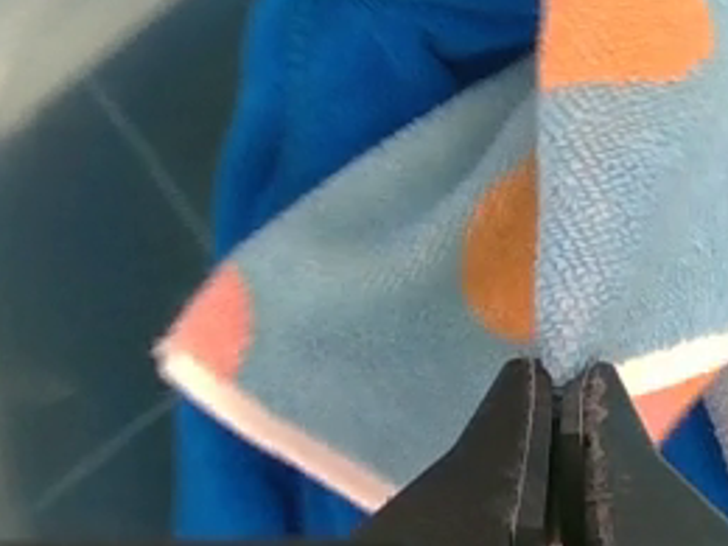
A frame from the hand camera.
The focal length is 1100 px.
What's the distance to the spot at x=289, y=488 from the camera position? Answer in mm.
246 mm
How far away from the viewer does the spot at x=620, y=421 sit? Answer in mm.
115 mm
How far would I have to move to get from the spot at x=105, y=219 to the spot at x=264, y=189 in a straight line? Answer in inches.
2.7 in
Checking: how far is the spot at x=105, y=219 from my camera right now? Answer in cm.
30.4 cm
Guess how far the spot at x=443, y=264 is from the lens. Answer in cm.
19.1 cm
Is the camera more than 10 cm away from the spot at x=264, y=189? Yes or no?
Yes
